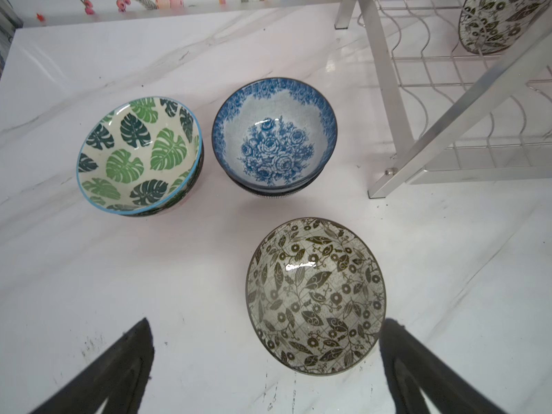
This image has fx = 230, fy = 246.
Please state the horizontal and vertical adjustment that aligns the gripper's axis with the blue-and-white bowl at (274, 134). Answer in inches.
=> 0.3 inches to the right, then 1.3 inches up.
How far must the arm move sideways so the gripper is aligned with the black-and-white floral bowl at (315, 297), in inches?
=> 1.9 inches to the right.
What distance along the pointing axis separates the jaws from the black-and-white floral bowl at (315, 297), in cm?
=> ~10.2 centimeters.
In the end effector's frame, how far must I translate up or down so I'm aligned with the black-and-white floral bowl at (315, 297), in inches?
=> 3.7 inches down.
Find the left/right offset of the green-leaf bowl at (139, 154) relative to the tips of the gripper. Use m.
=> 0.145 meters to the left.
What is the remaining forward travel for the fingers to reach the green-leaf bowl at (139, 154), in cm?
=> ~19.5 centimeters.
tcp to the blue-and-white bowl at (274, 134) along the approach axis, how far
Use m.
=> ~0.207 meters.
